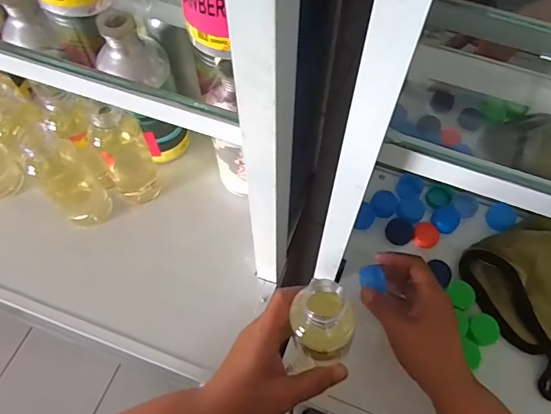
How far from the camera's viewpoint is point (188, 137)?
0.56m

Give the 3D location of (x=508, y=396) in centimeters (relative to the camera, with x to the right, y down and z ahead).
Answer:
(24.1, 19.4, 44.1)

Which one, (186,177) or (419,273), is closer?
(419,273)

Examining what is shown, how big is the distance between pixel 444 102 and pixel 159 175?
1.307 feet

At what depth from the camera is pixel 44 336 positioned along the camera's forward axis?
1.29 meters

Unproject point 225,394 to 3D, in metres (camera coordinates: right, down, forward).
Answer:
(-0.038, 0.146, 0.348)

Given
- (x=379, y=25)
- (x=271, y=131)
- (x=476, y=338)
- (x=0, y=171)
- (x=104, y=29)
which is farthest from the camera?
(x=0, y=171)

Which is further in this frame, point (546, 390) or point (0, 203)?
point (0, 203)

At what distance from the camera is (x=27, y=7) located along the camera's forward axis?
1.396 ft

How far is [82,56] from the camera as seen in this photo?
487mm

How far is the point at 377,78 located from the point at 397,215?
1.085 ft

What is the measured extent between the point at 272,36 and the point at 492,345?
0.42 metres

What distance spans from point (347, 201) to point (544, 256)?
284 millimetres

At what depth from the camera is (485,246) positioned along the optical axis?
18.99 inches

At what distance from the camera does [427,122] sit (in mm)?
570

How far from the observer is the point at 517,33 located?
0.73 meters

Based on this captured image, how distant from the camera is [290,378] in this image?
1.141ft

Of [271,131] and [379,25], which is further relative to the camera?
[271,131]

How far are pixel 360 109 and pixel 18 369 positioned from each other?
1.36 meters

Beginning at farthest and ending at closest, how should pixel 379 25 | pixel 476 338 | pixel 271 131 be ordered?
1. pixel 476 338
2. pixel 271 131
3. pixel 379 25

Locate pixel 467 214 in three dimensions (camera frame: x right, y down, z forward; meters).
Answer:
(0.237, 0.009, 0.520)

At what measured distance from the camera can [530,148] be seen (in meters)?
0.55

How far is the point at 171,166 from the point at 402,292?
0.32 m
